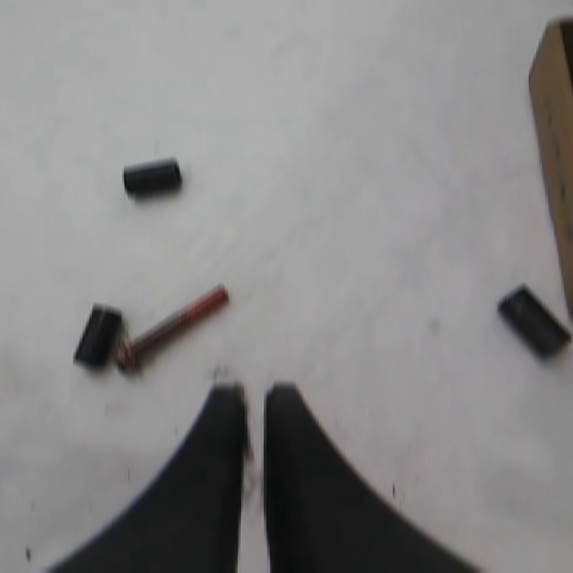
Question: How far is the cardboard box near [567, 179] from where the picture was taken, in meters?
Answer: 0.278 m

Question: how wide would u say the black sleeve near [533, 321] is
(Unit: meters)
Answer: 0.017 m

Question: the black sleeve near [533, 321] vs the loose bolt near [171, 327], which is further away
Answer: the loose bolt

